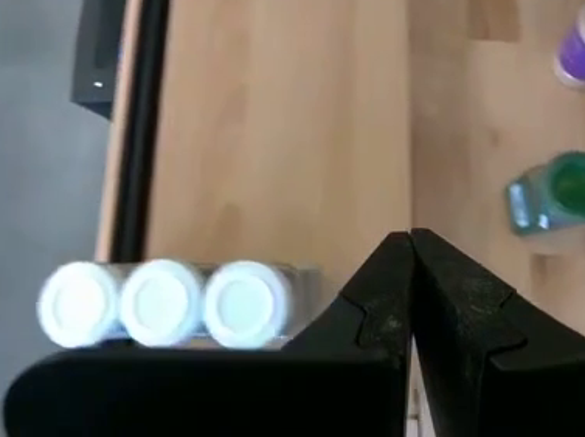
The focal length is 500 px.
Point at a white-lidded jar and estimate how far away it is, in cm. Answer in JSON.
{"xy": [81, 290], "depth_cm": 26.5}
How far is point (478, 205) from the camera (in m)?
0.406
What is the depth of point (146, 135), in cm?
42.2
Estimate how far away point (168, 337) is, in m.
0.257
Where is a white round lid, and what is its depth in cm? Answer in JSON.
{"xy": [247, 293], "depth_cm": 25.6}
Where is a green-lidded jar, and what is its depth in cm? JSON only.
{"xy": [560, 197], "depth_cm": 29.6}
